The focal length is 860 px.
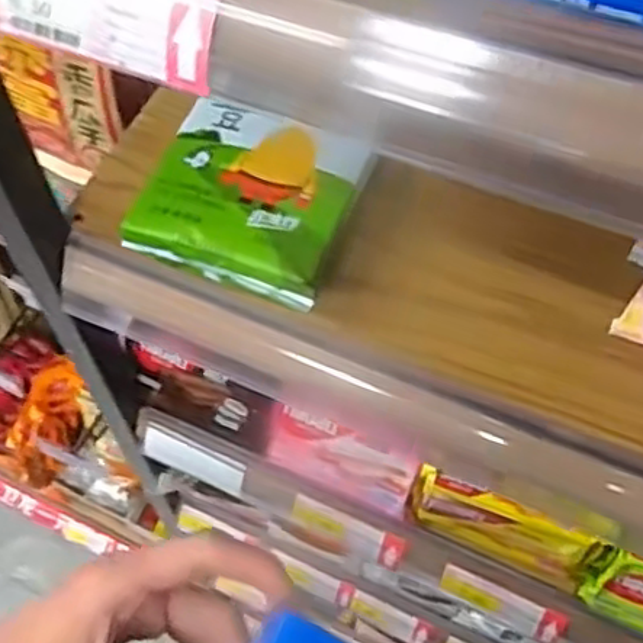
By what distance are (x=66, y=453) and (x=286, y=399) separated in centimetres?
81.7

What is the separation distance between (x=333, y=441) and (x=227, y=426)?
0.093 meters

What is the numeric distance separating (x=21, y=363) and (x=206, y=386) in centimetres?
78.7

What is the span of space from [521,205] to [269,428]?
284mm

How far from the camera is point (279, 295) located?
465 millimetres

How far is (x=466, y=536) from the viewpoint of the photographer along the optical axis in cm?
67.8

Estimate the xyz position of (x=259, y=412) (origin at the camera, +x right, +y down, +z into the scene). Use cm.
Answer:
(-5.1, 7.2, 69.9)

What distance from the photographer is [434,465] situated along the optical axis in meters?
0.629

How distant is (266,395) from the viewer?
2.270 feet

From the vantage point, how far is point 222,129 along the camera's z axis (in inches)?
19.77

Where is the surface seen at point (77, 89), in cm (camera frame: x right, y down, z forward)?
(-18.2, -17.3, 62.3)

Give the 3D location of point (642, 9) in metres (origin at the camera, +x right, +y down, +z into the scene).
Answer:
(0.094, -0.092, 0.252)

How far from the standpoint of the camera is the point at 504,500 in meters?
0.620

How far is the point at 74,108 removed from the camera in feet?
2.092

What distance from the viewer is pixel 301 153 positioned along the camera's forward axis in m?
0.491

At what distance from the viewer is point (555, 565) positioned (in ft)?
2.163

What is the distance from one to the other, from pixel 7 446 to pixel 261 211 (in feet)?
3.427

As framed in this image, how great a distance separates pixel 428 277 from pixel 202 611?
0.788 ft
